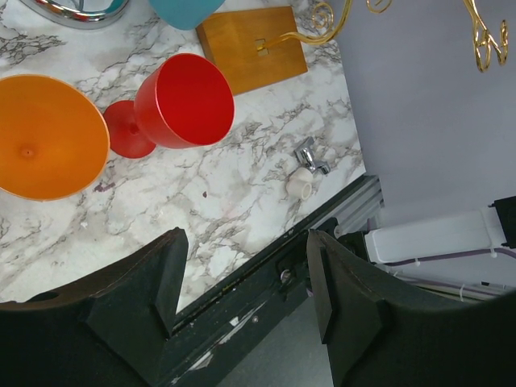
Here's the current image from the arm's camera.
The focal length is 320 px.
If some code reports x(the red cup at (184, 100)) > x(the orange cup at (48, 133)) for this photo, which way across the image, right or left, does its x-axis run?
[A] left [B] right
B
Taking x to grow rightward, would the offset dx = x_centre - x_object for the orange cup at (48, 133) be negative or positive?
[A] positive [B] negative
A
